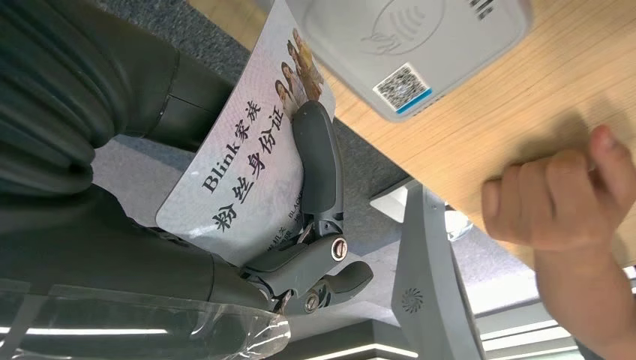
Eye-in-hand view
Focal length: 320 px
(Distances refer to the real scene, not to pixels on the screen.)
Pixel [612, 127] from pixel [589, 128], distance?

1.8 centimetres

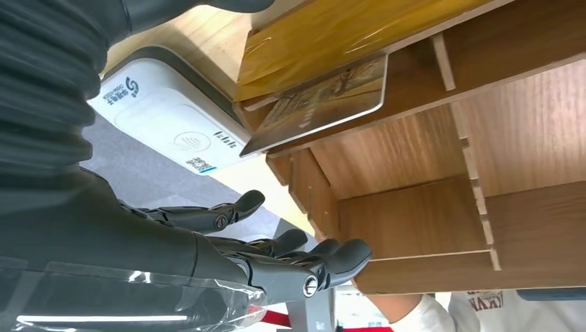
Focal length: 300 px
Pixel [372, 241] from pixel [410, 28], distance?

15.4 centimetres

